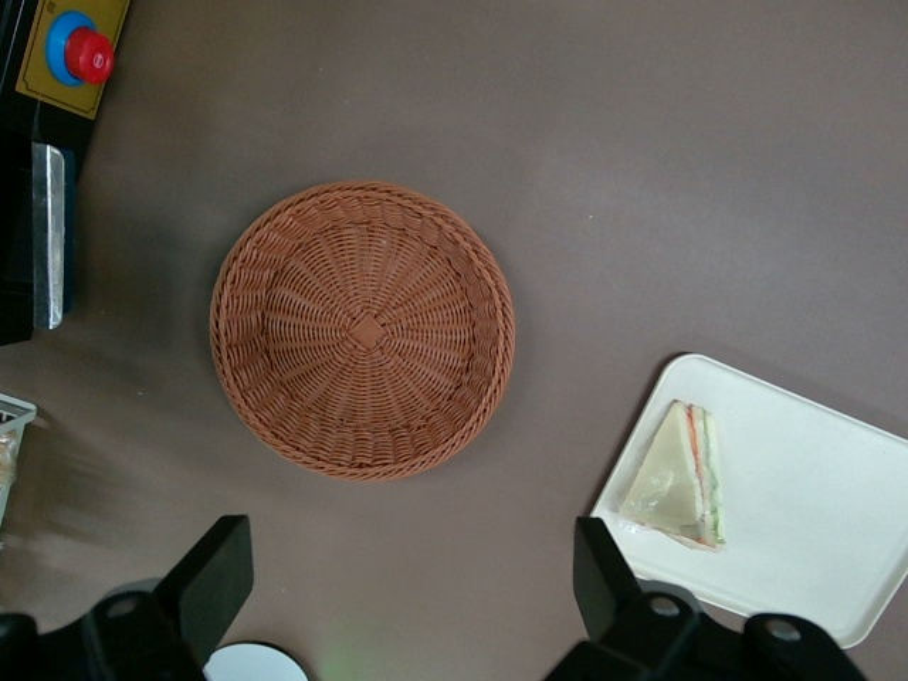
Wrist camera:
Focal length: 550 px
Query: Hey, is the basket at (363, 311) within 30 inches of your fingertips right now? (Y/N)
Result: Y
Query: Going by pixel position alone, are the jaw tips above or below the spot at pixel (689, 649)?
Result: above
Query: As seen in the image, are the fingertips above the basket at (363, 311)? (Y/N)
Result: N
